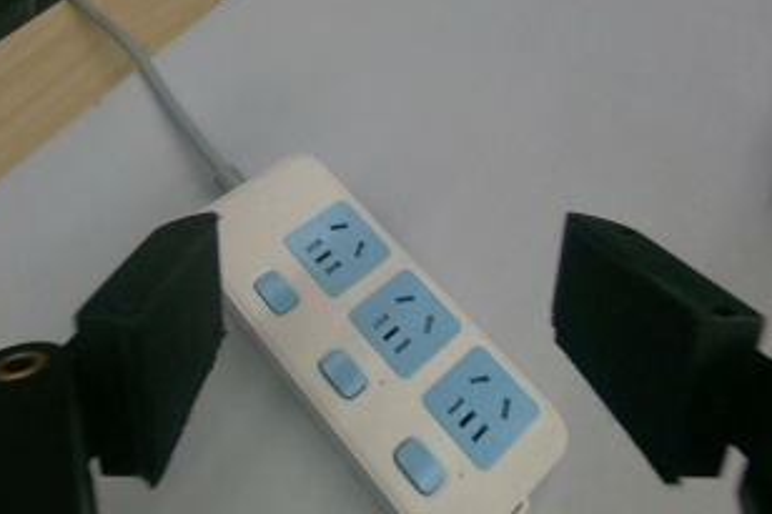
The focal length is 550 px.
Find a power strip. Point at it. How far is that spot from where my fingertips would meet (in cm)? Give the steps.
Where the fingertips would meet: pixel (387, 249), depth ≈ 11.4 cm
Power strip: pixel (399, 352), depth ≈ 21.2 cm
Ahead = object depth - fingertip depth = 21.2 - 11.4 = 9.8 cm
Right of the fingertips ≈ 1.3 cm
Down from the fingertips ≈ 4.6 cm
Distance = √(ahead² + right² + down²) = √(9.8² + 1.3² + 4.6²) = 10.9 cm
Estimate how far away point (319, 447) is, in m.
0.219
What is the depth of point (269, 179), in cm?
24.3
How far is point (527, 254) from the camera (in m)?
0.271
